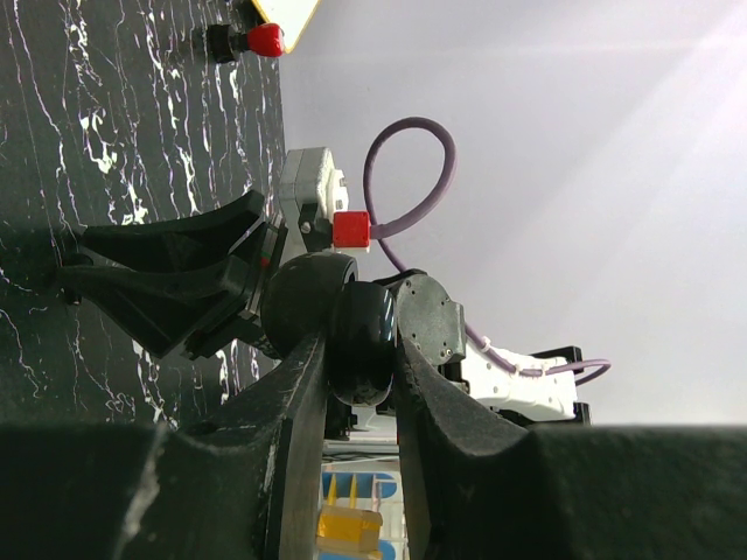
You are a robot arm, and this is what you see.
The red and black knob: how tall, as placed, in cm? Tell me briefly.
As it sits, the red and black knob is 7.6 centimetres tall.

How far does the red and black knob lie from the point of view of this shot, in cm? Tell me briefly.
The distance between the lens and the red and black knob is 51.0 centimetres.

